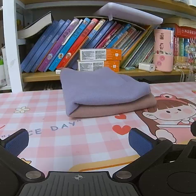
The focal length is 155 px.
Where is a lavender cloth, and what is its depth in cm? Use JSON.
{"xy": [99, 86], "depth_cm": 34.8}
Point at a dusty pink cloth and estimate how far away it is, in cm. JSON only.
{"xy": [116, 109], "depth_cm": 31.3}
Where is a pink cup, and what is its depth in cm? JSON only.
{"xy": [163, 49], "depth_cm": 49.9}
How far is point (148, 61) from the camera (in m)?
0.577
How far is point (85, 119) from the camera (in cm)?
31.1
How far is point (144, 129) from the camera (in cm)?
26.1
